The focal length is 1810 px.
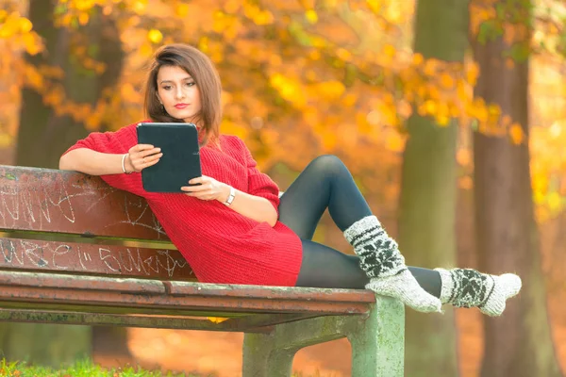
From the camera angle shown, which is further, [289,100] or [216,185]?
[289,100]

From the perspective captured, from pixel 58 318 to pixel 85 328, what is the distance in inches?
359

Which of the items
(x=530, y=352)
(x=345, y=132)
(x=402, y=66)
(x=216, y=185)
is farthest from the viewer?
(x=345, y=132)

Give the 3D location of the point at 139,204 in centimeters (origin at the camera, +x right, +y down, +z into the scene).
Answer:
(-70, 8, 881)

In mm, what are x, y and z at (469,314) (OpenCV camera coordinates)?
(4717, 3189, 45777)

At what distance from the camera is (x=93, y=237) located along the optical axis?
8.65m

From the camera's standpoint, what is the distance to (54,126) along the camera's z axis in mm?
18916

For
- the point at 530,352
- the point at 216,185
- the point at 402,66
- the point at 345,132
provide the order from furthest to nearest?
the point at 345,132
the point at 530,352
the point at 402,66
the point at 216,185

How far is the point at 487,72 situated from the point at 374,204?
19247 mm

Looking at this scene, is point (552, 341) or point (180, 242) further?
point (552, 341)

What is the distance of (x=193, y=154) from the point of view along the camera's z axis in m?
7.49

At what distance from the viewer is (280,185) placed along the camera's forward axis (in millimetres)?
40548

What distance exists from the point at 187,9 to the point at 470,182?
73.6ft

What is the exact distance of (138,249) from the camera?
8.74 metres

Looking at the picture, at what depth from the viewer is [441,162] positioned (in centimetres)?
1867

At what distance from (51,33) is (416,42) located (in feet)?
12.8

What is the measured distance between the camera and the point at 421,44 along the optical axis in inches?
758

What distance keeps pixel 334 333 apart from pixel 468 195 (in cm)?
3721

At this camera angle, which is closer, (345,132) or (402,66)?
(402,66)

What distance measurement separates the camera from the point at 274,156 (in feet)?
103

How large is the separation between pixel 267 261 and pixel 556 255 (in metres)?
39.8

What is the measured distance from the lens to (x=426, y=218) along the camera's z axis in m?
18.6

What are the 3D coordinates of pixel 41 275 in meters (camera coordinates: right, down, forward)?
(-0.85, 0.30, 6.32)
